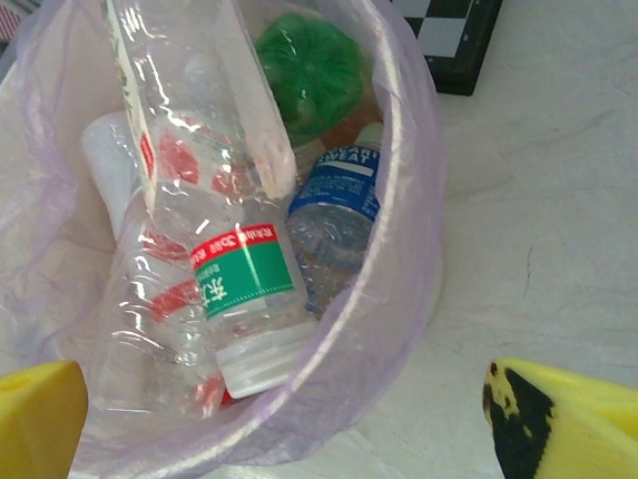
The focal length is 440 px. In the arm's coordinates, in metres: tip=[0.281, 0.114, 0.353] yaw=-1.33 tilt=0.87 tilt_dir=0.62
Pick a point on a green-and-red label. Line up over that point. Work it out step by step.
Green-and-red label: pixel (241, 265)
Spot straight below the gripper: (356, 376)
Offset right in the image ≈ -0.037 m
Offset up in the image ≈ 0.039 m
Image right, in the arm's axes = (cos(yaw), sin(yaw)) = (cos(-1.33), sin(-1.33)) = (0.238, -0.971)
Image up, in the arm's axes = (-sin(yaw), cos(yaw)) = (0.971, 0.238)
Move = offset right × image right + offset up × image up = -0.037 × (0.238, -0.971) + 0.039 × (0.971, 0.238) = (0.029, 0.045) m
Target = tip + move = (0.281, 0.114) + (0.029, 0.045) = (0.310, 0.159) m
Length of the move = √(0.029² + 0.045²) = 0.054 m
Lined up already (within 0.02 m)? 0.054 ≥ 0.02, so no
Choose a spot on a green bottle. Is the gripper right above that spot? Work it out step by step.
Green bottle: pixel (310, 60)
Spot straight below the gripper: (356, 376)
Offset right in the image ≈ -0.018 m
Offset up in the image ≈ 0.145 m
Image right, in the arm's axes = (cos(yaw), sin(yaw)) = (cos(-1.33), sin(-1.33)) = (0.238, -0.971)
Image up, in the arm's axes = (-sin(yaw), cos(yaw)) = (0.971, 0.238)
Move = offset right × image right + offset up × image up = -0.018 × (0.238, -0.971) + 0.145 × (0.971, 0.238) = (0.137, 0.052) m
Target = tip + move = (0.281, 0.114) + (0.137, 0.052) = (0.418, 0.166) m
Length of the move = √(0.137² + 0.052²) = 0.147 m
Lined up (within 0.02 m)? 0.147 ≥ 0.02, so no
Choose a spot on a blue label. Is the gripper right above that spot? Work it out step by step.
Blue label: pixel (342, 177)
Spot straight below the gripper: (356, 376)
Offset right in the image ≈ -0.017 m
Offset up in the image ≈ 0.099 m
Image right, in the arm's axes = (cos(yaw), sin(yaw)) = (cos(-1.33), sin(-1.33)) = (0.238, -0.971)
Image up, in the arm's axes = (-sin(yaw), cos(yaw)) = (0.971, 0.238)
Move = offset right × image right + offset up × image up = -0.017 × (0.238, -0.971) + 0.099 × (0.971, 0.238) = (0.092, 0.040) m
Target = tip + move = (0.281, 0.114) + (0.092, 0.040) = (0.373, 0.154) m
Length of the move = √(0.092² + 0.040²) = 0.100 m
Lined up (within 0.02 m)? 0.100 ≥ 0.02, so no
